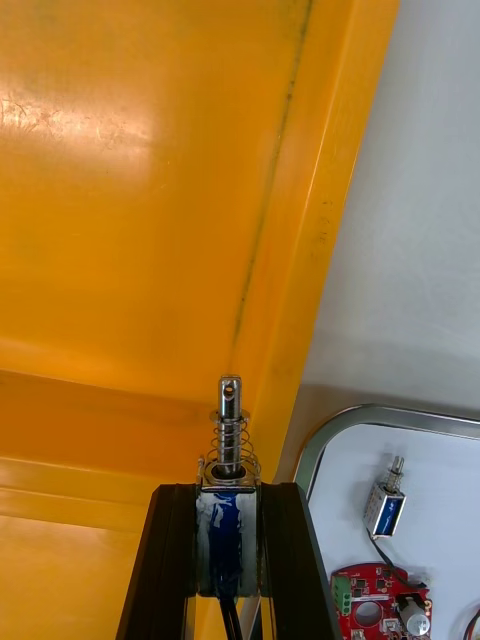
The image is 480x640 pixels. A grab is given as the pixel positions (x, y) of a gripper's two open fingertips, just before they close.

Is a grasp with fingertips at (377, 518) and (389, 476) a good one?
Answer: No

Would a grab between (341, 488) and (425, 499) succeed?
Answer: Yes

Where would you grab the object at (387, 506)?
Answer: [[355, 493], [409, 499]]

